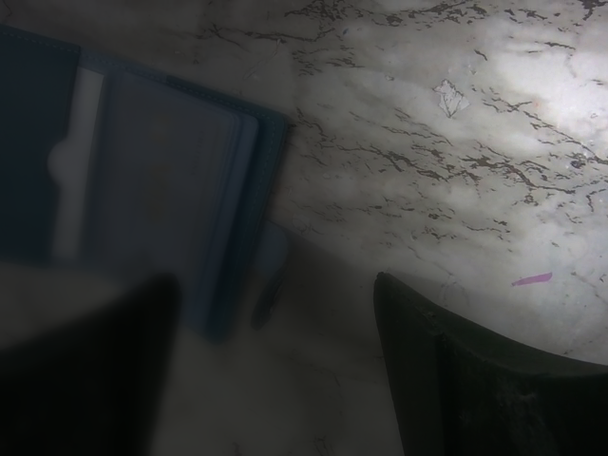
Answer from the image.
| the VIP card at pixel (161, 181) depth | 17.8 cm |
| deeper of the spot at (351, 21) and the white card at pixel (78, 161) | the white card at pixel (78, 161) |
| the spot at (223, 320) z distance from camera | 18.1 cm |
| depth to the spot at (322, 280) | 16.5 cm |
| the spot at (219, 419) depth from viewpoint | 20.0 cm |
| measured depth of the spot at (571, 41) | 12.2 cm |
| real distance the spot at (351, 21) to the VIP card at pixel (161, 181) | 10.1 cm |
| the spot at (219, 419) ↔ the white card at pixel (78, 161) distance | 14.0 cm |
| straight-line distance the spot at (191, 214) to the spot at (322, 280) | 6.3 cm |
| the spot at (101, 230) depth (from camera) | 19.4 cm |
